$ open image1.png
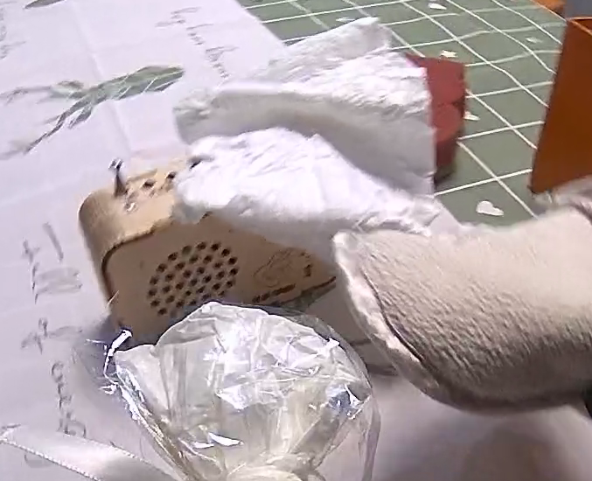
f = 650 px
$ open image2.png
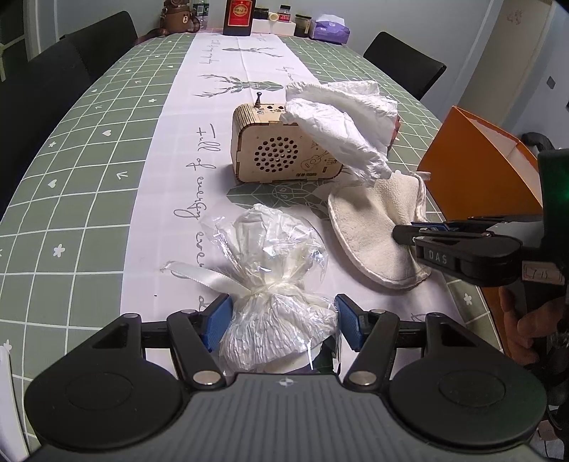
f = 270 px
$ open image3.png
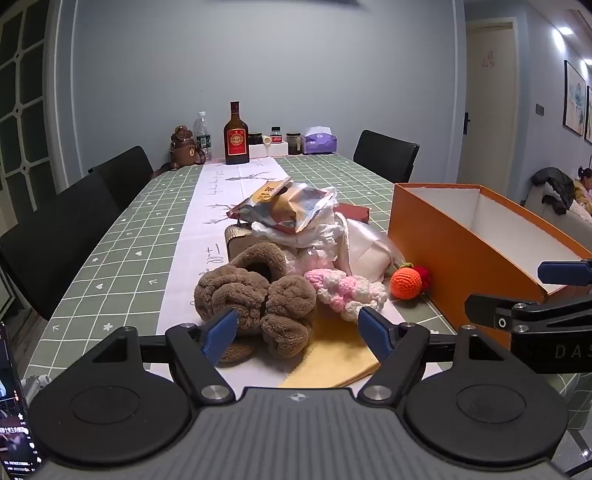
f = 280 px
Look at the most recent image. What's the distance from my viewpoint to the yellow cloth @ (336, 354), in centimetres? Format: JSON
{"estimate_cm": 26.7}
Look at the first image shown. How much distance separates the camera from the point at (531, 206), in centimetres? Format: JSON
{"estimate_cm": 37.8}
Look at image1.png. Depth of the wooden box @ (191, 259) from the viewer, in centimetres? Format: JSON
{"estimate_cm": 27.4}
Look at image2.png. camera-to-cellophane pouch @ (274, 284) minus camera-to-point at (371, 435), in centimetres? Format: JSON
{"estimate_cm": 10.0}
